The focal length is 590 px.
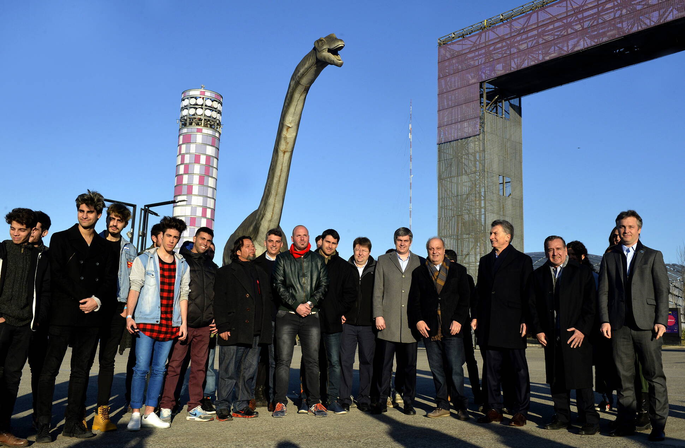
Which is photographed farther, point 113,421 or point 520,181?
point 520,181

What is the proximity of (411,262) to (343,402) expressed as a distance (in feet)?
5.77

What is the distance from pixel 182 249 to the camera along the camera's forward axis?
21.4ft

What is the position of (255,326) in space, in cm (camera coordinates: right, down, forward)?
(-92, 109, 625)

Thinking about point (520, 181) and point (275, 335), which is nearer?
point (275, 335)

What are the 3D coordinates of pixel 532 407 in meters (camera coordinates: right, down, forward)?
(2.25, 2.16, 6.96)

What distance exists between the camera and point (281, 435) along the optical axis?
16.6 ft

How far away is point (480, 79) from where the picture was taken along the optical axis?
173 feet

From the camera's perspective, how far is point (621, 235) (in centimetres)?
556

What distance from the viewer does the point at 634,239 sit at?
5527mm

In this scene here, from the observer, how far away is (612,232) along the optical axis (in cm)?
685

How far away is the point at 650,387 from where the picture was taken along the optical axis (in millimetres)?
5250

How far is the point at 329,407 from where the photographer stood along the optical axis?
6.79 m

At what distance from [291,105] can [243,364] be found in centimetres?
425

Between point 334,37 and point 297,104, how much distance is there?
3.83ft

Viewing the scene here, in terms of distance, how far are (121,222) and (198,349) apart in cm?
153

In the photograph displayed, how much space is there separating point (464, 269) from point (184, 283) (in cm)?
312

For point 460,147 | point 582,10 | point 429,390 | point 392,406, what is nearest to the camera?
point 392,406

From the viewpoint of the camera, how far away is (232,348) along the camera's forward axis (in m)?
6.09

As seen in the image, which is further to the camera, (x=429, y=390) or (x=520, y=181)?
(x=520, y=181)

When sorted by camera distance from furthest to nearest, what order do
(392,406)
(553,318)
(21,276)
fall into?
(392,406)
(553,318)
(21,276)

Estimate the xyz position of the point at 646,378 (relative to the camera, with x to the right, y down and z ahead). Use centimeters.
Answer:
(274, 139, 532)

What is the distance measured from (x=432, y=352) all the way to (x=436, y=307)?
510 mm
